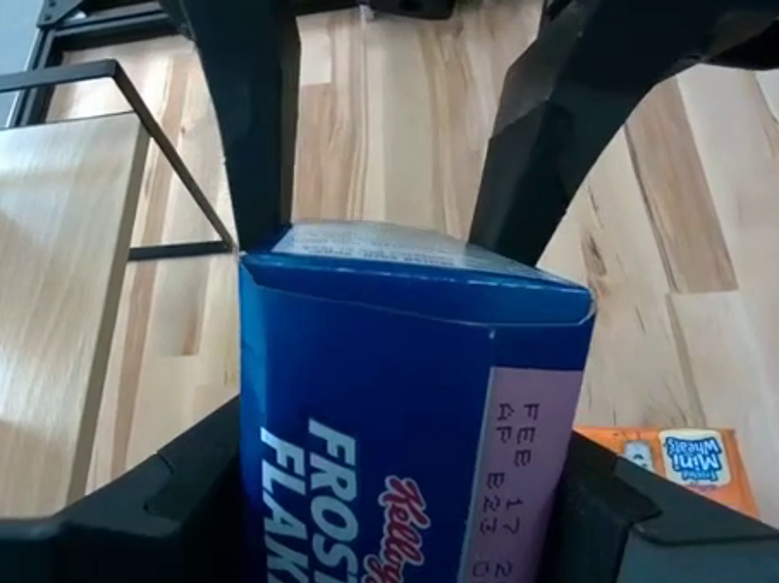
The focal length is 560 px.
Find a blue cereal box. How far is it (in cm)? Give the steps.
Pixel: (415, 341)
Opposite edges: (241, 420), (571, 420)
Span in the image = 571 - 241 = 330 px
Real span ~ 4.0 cm
Depth = focal length * real span / span in the image = 560 * 4.0 / 330 = 6.8 cm
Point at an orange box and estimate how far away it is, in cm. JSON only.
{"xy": [690, 454], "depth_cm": 20.4}
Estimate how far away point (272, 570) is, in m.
0.071
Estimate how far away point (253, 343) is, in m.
0.066
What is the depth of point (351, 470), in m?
0.066
